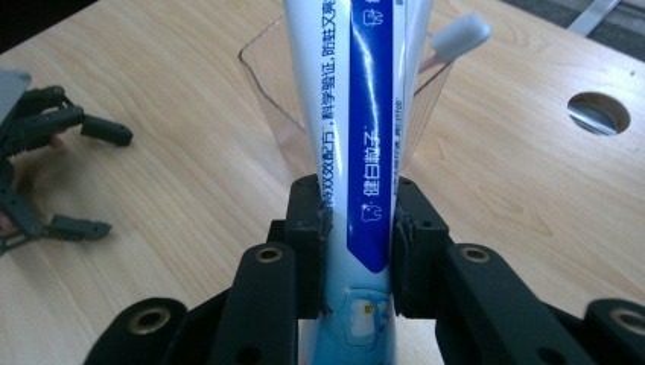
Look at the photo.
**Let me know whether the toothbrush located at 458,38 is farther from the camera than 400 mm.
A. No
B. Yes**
A. No

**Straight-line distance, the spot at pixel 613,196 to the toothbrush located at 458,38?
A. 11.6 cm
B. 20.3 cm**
B. 20.3 cm

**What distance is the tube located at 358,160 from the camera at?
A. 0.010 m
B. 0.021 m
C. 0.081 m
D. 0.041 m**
C. 0.081 m

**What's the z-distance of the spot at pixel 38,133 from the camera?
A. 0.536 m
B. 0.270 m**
B. 0.270 m

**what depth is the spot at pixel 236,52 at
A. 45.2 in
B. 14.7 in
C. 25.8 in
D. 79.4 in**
B. 14.7 in

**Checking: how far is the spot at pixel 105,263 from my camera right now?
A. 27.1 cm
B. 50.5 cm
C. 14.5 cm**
A. 27.1 cm

